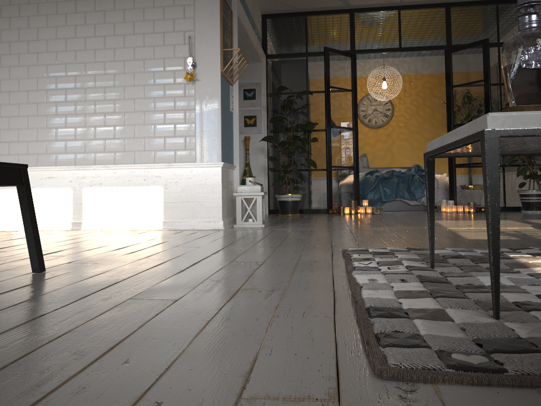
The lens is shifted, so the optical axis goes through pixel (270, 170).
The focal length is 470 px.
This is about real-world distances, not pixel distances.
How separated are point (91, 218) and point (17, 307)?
3087 millimetres

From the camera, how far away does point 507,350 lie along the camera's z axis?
891mm

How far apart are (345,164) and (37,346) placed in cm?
584

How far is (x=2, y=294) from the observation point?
156cm

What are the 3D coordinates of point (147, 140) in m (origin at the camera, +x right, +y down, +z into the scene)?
(-1.12, -0.28, 4.25)

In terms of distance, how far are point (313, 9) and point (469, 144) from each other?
6.05m

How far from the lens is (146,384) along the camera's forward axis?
80 cm

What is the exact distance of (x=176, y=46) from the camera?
425 cm

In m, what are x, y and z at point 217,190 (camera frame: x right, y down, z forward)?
(-0.47, 0.17, 4.17)

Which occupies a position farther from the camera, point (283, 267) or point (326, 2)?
point (326, 2)

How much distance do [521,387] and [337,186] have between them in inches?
227

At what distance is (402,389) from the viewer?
30.0 inches

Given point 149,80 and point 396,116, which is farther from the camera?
point 396,116

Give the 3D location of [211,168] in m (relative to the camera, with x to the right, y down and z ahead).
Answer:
(-0.53, -0.02, 4.19)

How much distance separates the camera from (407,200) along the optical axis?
704 centimetres

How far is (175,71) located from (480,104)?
13.8 ft

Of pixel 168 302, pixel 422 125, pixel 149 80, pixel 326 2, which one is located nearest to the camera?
pixel 168 302

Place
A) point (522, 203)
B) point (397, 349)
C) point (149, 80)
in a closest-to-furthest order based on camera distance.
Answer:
point (397, 349), point (149, 80), point (522, 203)

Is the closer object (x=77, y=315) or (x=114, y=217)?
(x=77, y=315)

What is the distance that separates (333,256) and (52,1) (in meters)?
3.77

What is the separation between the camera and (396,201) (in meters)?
7.17

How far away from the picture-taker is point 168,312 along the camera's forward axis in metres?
1.28

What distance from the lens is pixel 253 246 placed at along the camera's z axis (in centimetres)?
280
